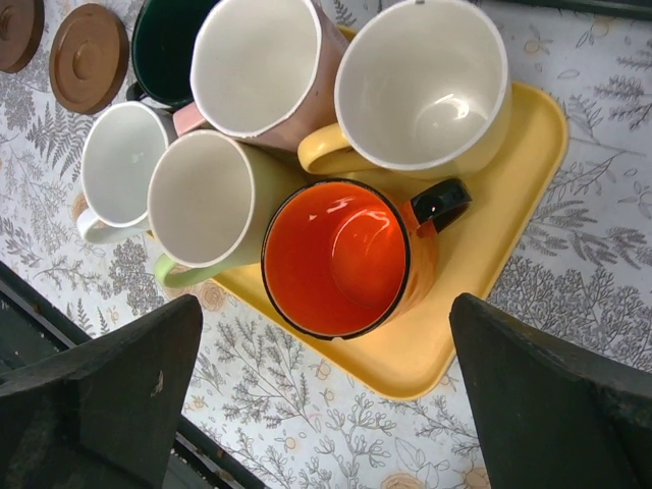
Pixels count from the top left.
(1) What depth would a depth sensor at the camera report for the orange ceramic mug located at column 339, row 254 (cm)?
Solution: 31.9
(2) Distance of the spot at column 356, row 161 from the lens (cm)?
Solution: 25.6
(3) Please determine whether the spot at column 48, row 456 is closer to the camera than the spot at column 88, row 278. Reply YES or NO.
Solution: YES.
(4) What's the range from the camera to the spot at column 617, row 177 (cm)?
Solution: 25.5
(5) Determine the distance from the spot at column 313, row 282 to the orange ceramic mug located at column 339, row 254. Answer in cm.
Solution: 3.8
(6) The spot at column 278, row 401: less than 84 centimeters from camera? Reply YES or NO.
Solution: YES.
